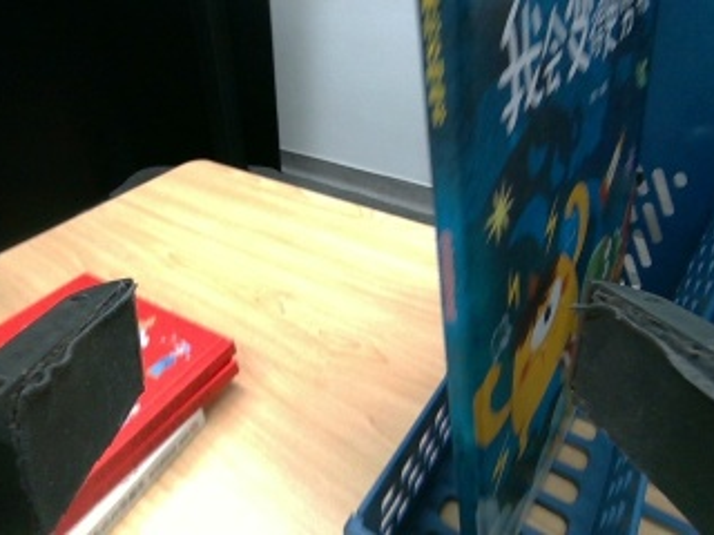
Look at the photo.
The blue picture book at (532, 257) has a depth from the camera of 7 inches.
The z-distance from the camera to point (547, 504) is 11 inches.
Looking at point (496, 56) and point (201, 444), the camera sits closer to point (496, 56).
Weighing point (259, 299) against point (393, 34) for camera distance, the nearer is point (259, 299).
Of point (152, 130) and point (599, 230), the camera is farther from point (152, 130).
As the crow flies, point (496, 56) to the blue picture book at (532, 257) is 3 inches.
